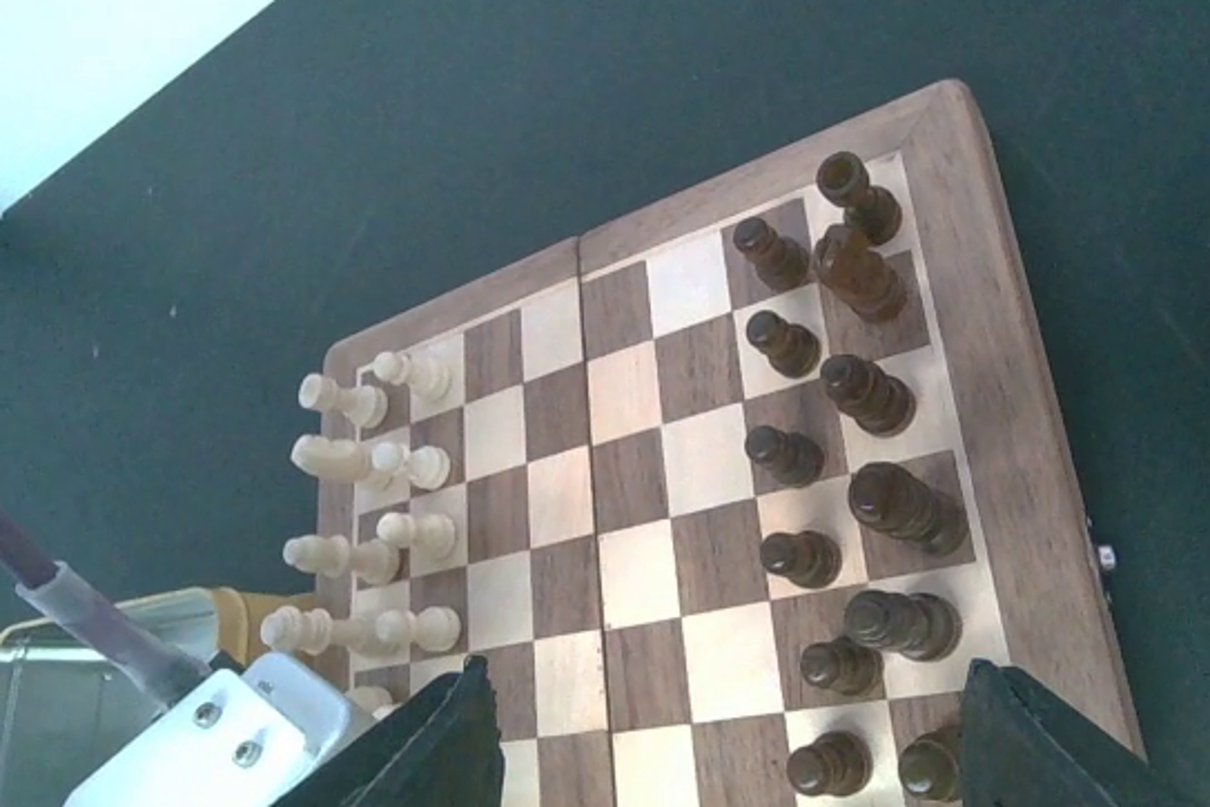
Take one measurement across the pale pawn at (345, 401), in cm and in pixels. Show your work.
True span ≈ 3.3 cm
Endpoints: (299, 390), (385, 411)
Span in the image = √((385 - 299)² + (411 - 390)²) = 89 px
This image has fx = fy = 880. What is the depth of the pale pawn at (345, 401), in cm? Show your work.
Depth = focal length · true span / span in the image = 880 · 3.3 / 89 = 32.6 cm
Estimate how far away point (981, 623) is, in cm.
21.9
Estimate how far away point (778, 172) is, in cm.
28.3
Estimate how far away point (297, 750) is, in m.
0.19
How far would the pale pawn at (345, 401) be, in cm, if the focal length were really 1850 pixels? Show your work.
Depth = focal length · true span / span in the image = 1850 · 3.3 / 89 = 68.6 cm
